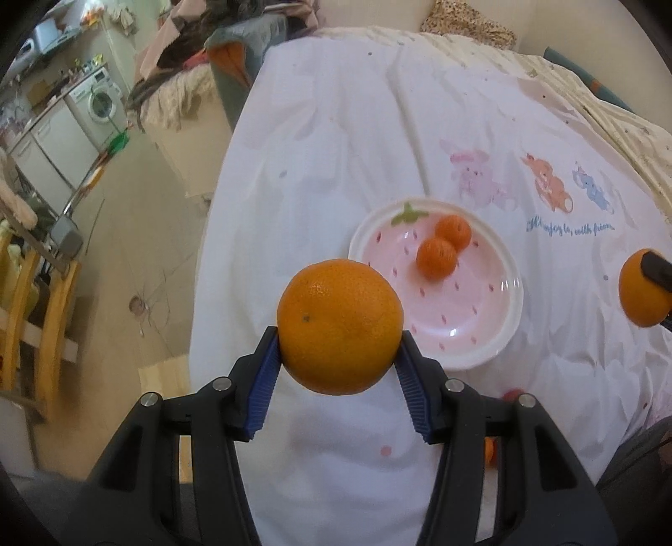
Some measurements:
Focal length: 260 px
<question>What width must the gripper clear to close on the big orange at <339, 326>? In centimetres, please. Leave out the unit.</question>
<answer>5.5</answer>
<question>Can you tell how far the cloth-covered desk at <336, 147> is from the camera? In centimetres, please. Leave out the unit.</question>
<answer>34.3</answer>
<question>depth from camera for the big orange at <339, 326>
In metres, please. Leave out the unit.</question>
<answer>0.099</answer>
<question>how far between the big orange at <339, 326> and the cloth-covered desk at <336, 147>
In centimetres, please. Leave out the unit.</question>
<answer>31.4</answer>
